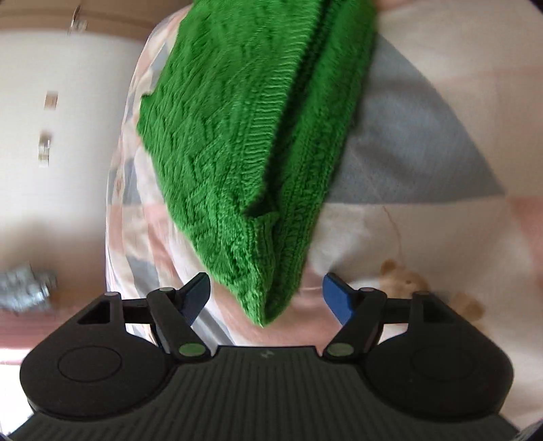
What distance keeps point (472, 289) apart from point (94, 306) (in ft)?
0.460

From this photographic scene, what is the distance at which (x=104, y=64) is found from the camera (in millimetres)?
1166

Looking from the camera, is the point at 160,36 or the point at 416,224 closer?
the point at 416,224

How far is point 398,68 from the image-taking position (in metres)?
0.086

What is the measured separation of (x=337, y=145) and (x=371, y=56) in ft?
0.161

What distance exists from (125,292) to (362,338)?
0.628m

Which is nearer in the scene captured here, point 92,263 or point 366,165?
point 366,165

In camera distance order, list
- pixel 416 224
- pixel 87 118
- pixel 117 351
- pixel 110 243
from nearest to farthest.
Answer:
pixel 117 351 < pixel 416 224 < pixel 110 243 < pixel 87 118

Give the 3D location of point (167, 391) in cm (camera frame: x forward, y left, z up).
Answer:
(4.4, 2.3, -3.9)

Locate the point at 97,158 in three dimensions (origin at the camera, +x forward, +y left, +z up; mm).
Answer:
(1454, 1192, 422)

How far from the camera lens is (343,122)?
11.0 cm

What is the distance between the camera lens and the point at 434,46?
7.1cm

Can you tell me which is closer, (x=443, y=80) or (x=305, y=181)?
(x=443, y=80)

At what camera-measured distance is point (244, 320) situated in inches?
7.00

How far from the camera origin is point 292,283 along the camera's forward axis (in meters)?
0.139

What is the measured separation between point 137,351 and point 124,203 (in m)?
0.595

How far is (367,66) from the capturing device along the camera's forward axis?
9.9cm

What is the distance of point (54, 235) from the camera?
56.22 inches

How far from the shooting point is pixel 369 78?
0.325 ft

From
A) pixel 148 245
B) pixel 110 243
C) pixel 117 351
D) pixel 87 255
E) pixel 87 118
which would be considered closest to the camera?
pixel 117 351

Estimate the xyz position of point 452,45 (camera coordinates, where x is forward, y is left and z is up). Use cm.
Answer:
(6.3, -7.4, 7.0)

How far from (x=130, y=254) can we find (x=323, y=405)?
0.556 metres
